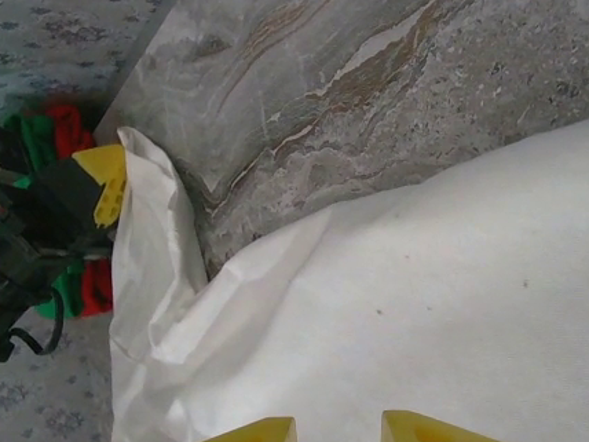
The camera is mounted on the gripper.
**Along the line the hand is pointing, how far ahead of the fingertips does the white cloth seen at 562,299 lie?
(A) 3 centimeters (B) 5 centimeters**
B

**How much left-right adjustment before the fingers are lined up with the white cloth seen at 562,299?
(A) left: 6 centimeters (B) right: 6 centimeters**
B

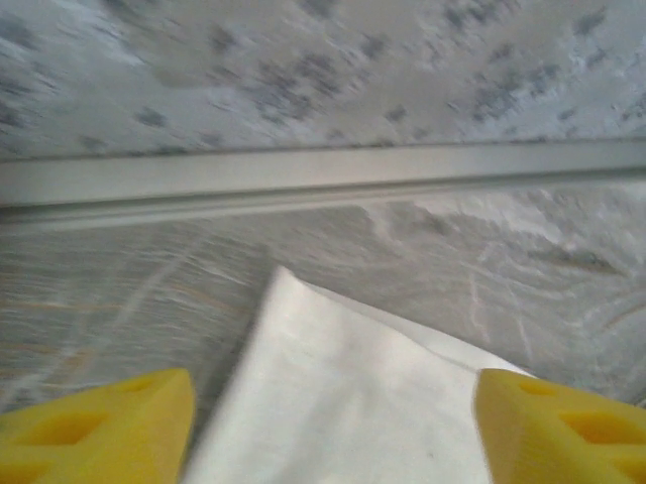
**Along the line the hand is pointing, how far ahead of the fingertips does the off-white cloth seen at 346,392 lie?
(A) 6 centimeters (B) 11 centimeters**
A

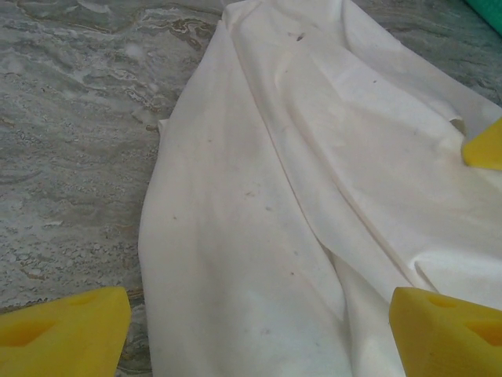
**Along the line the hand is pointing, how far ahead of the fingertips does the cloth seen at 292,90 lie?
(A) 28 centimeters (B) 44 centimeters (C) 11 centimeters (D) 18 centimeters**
D

